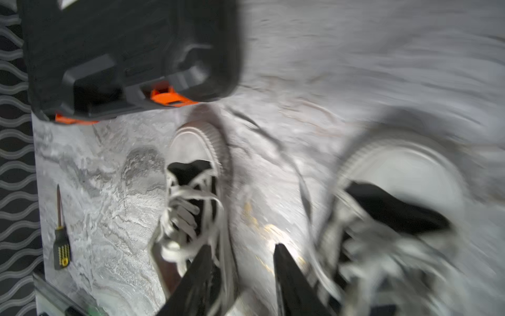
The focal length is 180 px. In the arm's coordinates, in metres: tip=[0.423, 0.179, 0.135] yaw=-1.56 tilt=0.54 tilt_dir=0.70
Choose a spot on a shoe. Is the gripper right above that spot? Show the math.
Shoe: pixel (193, 220)
Going straight down, the gripper lands at: (283, 194)
Offset right in the image ≈ -0.087 m
Offset up in the image ≈ -0.021 m
Image right, in the arm's axes = (cos(yaw), sin(yaw)) = (cos(-1.56), sin(-1.56)) = (0.011, -1.000)
Image up, in the arm's axes = (-sin(yaw), cos(yaw)) = (1.000, 0.011)
Move = offset right · image right + offset up · image up = -0.087 · (0.011, -1.000) + (-0.021) · (1.000, 0.011) = (-0.022, 0.087) m
New position = tip + move = (0.423, 0.179) + (-0.022, 0.087) = (0.401, 0.266) m
Length of the move = √((-0.022)² + 0.087²) = 0.090 m
Lined up (within 0.02 m)? 0.090 ≥ 0.02, so no
